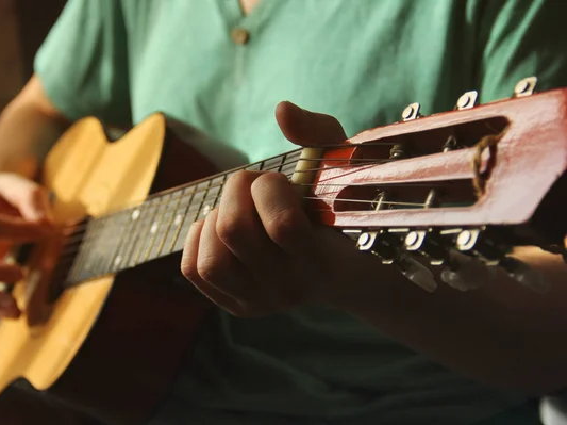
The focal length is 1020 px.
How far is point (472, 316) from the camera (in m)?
0.641
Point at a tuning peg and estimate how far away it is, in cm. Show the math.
Position in the image: (466, 272)
Edges: (443, 270), (495, 276)
Span in pixels = √((495 - 443)² + (276 - 270)²) = 52 px
Actual span ≈ 2.6 cm
Distance = focal length × actual span / span in pixels = 1020 × 2.6 / 52 = 51.0 cm
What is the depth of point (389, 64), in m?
0.726
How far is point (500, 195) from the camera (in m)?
0.485
